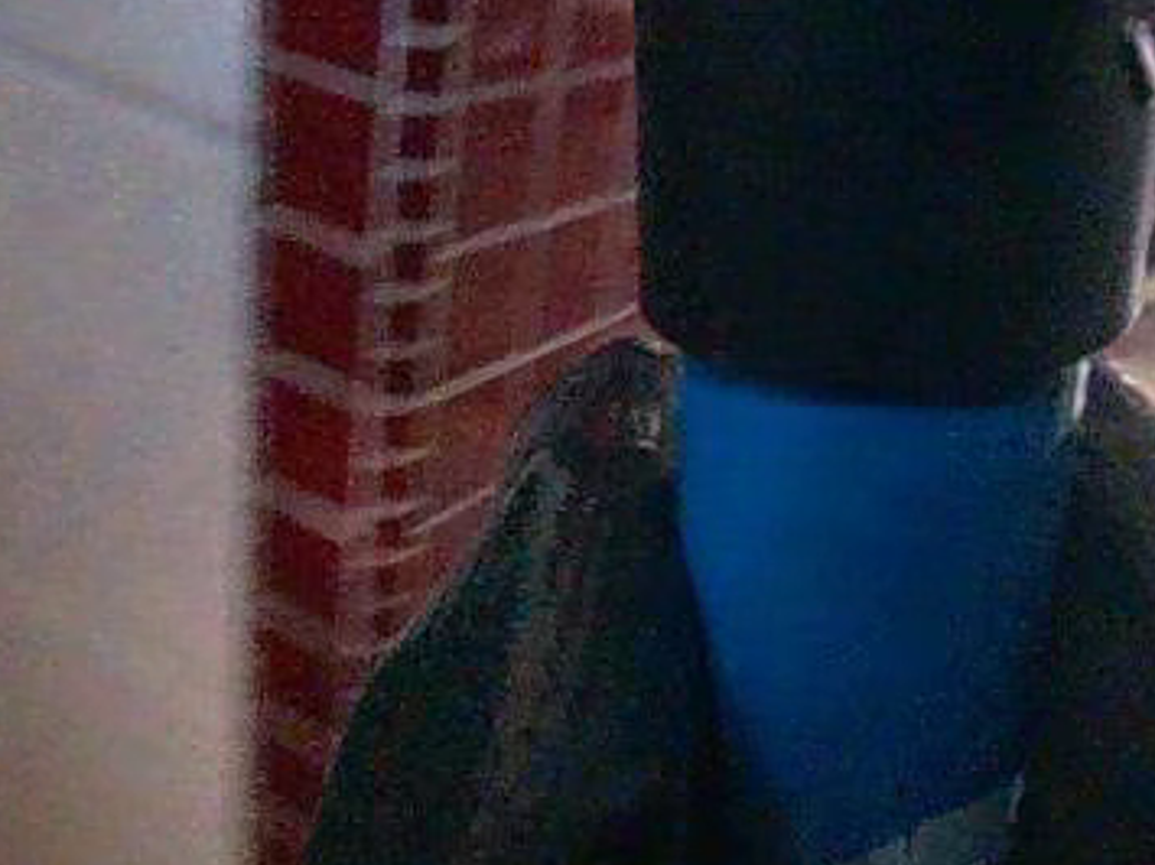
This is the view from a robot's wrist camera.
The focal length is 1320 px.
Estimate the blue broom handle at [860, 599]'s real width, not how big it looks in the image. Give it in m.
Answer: 0.017m
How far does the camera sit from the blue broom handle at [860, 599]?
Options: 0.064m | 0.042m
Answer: 0.064m
